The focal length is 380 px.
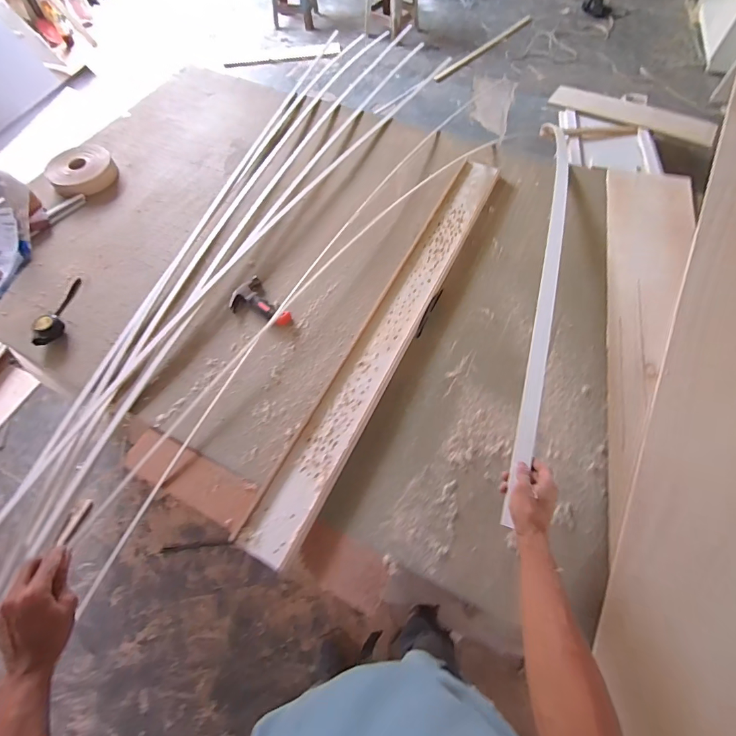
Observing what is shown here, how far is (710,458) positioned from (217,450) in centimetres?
93.1

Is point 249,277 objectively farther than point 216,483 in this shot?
Yes

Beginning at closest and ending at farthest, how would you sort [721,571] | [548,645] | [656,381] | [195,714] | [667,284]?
1. [548,645]
2. [721,571]
3. [656,381]
4. [667,284]
5. [195,714]

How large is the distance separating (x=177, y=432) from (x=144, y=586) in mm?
985

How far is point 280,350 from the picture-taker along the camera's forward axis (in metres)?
0.867

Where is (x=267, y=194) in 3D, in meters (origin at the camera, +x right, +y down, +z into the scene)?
(-0.289, -0.501, 1.096)

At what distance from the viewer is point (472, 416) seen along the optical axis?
0.773 m

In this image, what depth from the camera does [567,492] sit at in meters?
0.707

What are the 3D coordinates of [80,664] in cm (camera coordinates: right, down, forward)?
(-98.9, 101.9, 130.6)

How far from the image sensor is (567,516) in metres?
0.680

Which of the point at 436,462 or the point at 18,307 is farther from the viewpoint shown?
the point at 18,307

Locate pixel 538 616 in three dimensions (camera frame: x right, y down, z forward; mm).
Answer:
(218, 316, 484)

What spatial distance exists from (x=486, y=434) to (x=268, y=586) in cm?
104.4

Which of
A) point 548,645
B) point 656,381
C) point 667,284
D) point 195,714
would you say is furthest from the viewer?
point 195,714

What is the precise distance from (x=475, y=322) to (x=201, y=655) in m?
1.399

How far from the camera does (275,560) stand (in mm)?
647

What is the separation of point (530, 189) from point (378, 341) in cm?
69.1

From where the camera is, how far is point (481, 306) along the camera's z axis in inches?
35.62

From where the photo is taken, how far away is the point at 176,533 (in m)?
1.484

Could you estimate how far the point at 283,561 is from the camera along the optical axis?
64.8 cm

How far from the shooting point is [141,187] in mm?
1158

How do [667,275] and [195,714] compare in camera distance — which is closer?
[667,275]

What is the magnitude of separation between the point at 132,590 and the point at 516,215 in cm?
177.6
